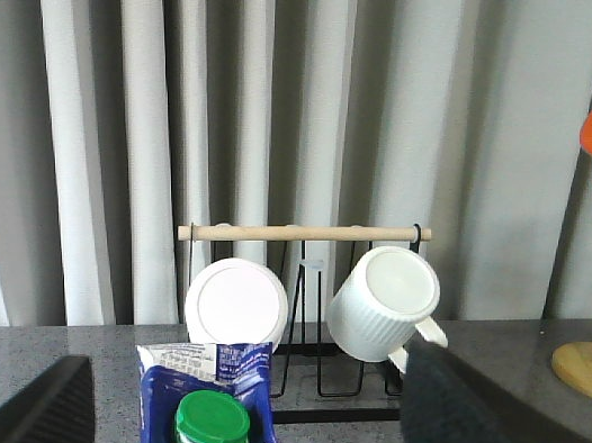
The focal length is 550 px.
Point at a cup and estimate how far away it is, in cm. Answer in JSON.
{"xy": [386, 300], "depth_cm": 47.5}
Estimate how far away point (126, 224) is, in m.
0.688
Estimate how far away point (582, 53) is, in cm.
62.8
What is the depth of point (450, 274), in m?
0.766
